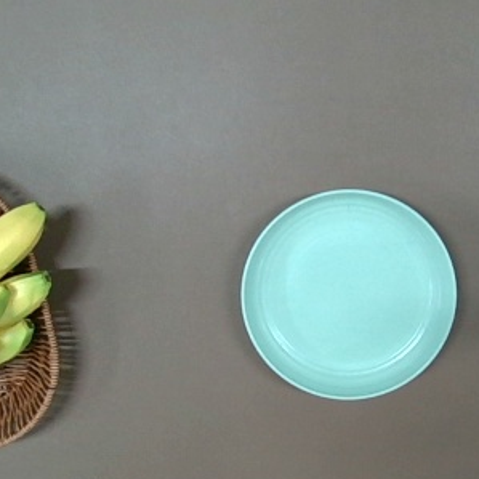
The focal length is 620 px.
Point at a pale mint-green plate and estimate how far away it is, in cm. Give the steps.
Location: (346, 277)
Opposite edges: (242, 294), (455, 294)
Span in pixels = 455 - 242 = 213 px
Real span ≈ 19.8 cm
Depth = focal length * real span / span in pixels = 620 * 19.8 / 213 = 57.6 cm
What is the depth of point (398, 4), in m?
0.546
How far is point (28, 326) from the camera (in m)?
0.569
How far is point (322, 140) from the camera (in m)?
0.571
